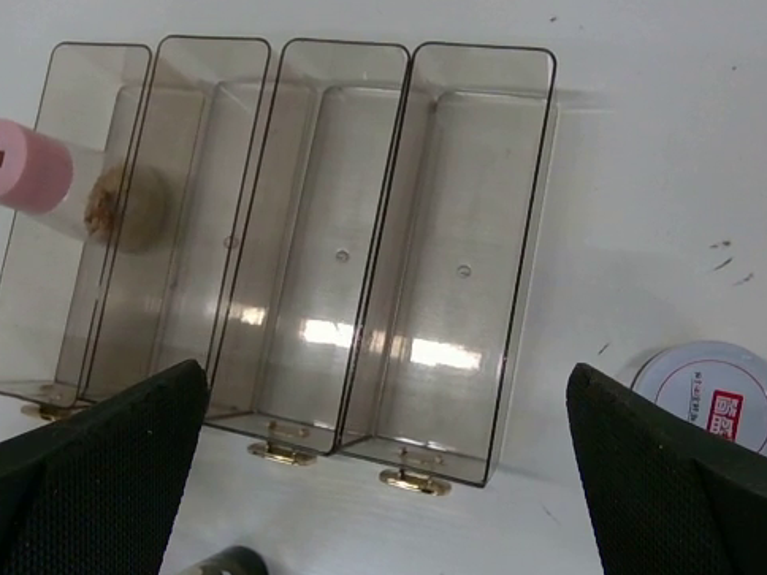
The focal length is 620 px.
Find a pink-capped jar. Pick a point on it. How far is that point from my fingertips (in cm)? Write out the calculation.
Where the fingertips would meet: at (384, 374), depth ≈ 14.9 cm
Pink-capped jar: at (57, 181), depth ≈ 34.5 cm
Ahead = object depth - fingertip depth = 34.5 - 14.9 = 19.6 cm
Right of the fingertips ≈ -19.1 cm
Down from the fingertips ≈ -8.3 cm
Straight-line distance = sqrt(ahead^2 + right^2 + down^2) = sqrt(19.6^2 + (-19.1)^2 + (-8.3)^2) = 28.6 cm
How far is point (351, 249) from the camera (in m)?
0.396
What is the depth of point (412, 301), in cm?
38.2
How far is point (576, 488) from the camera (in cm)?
34.7
